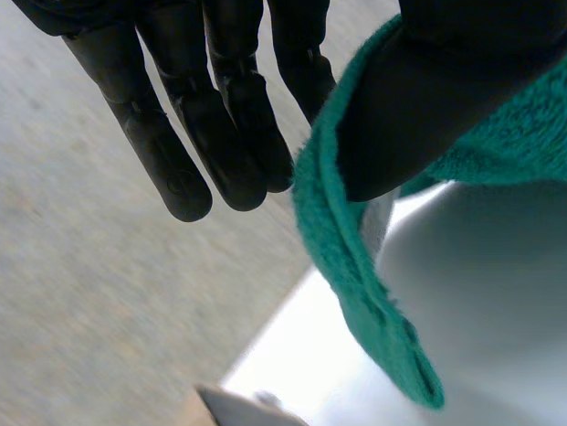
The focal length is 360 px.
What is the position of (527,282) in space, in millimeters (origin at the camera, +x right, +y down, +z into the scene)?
(169, 48, 245)

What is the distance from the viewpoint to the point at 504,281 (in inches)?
10.30

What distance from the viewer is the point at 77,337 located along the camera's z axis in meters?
0.513

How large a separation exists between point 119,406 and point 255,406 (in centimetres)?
29.1

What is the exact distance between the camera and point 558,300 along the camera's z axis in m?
0.219

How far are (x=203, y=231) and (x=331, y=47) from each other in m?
0.421

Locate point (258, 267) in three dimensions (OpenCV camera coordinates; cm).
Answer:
(-4.1, 9.1, 59.9)

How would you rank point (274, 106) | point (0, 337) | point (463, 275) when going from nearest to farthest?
1. point (463, 275)
2. point (0, 337)
3. point (274, 106)

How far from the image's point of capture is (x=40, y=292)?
0.505m

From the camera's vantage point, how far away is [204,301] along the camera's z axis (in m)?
0.569

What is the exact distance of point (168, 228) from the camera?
563 millimetres

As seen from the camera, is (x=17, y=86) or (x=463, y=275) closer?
(x=463, y=275)

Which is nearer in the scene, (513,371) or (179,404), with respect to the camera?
(513,371)

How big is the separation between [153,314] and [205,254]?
119 millimetres

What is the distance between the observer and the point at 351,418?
0.278m

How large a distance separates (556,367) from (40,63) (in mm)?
684

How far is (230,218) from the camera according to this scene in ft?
1.945

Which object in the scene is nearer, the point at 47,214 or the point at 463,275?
the point at 463,275

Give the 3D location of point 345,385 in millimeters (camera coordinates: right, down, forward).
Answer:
(55, 153, 315)

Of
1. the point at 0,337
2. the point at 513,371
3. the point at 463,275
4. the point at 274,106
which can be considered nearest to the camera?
the point at 513,371

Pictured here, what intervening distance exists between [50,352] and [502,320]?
55.8 centimetres

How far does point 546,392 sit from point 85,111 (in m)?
0.618

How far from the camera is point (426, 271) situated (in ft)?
1.130
